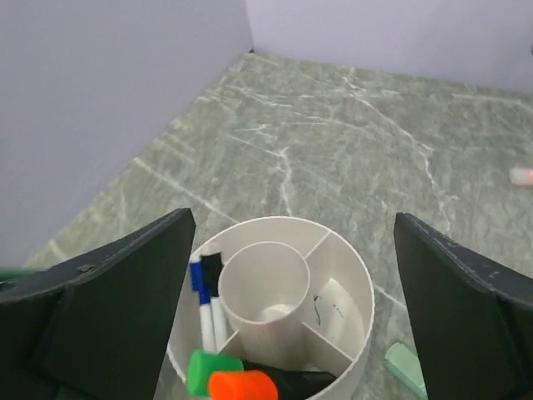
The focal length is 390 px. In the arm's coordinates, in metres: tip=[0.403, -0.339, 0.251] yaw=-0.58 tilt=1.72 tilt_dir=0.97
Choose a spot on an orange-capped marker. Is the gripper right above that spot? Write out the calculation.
Orange-capped marker: at (237, 390)
Spot straight below the gripper: (324, 382)
Error right in the image ≈ -0.047 m
Error up in the image ≈ -0.018 m
Image right, in the arm's axes = (cos(yaw), sin(yaw)) = (cos(-0.58), sin(-0.58)) = (0.836, -0.548)
Image up, in the arm's axes = (-sin(yaw), cos(yaw)) = (0.548, 0.836)
Move = error right · image right + error up · image up = -0.047 · (0.836, -0.548) + (-0.018) · (0.548, 0.836) = (-0.049, 0.011) m
Goal = tip + move = (0.403, -0.339) + (-0.049, 0.011) = (0.354, -0.328) m
Length of the move = √((-0.049)² + 0.011²) = 0.050 m
Lined up (within 0.02 m)? 0.050 ≥ 0.02, so no
